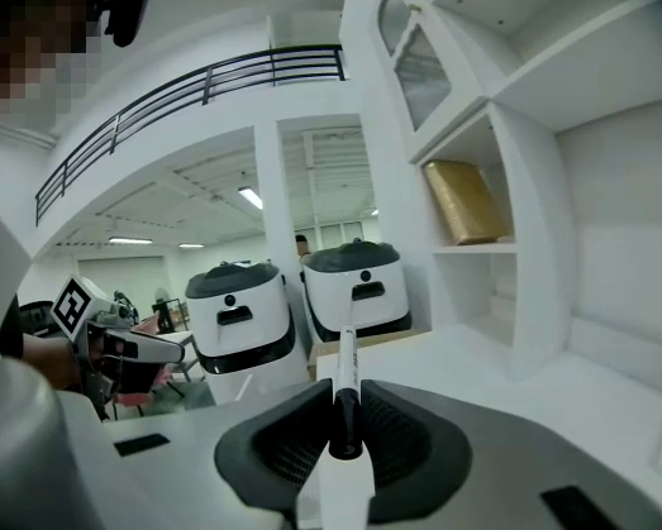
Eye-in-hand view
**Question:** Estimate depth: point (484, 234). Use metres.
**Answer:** ~0.370 metres

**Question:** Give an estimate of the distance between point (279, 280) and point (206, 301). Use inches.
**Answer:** ~15.1 inches

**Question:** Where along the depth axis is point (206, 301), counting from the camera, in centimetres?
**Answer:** ~80.5 centimetres

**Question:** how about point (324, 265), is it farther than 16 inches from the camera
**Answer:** yes

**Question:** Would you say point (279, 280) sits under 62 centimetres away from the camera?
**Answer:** no

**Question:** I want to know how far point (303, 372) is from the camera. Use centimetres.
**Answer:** ~99.2 centimetres

